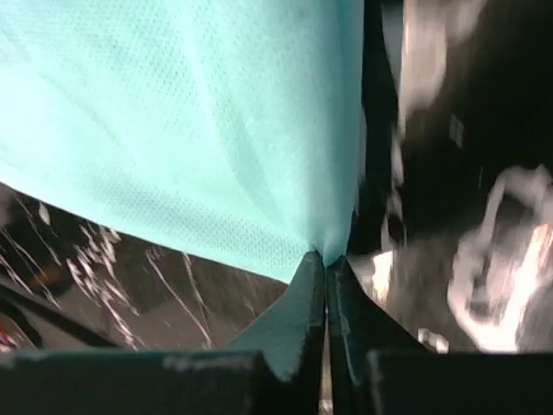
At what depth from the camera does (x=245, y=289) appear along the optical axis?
0.200 m

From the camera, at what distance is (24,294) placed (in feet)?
1.365

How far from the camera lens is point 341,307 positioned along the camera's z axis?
0.099 m

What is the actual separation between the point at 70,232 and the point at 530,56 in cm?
24.0

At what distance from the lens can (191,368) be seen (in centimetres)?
3.4

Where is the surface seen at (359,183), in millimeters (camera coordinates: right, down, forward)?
(21, -6, 126)

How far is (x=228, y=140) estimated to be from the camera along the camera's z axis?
132 millimetres

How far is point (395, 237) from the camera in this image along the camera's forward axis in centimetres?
13.2

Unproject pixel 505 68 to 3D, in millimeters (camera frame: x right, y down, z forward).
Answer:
(42, -26, 87)

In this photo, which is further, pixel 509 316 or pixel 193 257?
pixel 193 257

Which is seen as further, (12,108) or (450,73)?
(12,108)

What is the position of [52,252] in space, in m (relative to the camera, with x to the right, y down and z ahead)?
(-0.129, 0.026, 0.305)

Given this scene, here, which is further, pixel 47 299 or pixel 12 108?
pixel 47 299

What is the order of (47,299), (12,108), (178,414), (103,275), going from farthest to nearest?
(47,299), (103,275), (12,108), (178,414)

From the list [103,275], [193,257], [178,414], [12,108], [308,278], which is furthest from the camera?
[103,275]

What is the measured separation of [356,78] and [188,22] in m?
0.041

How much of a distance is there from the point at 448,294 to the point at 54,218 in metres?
0.209

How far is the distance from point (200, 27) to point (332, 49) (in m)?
0.033

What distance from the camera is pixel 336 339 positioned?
0.084m

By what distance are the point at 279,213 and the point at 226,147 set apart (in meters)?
0.023

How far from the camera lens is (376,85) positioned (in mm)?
105

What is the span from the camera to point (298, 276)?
0.399 ft

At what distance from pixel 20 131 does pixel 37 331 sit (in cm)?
33.4
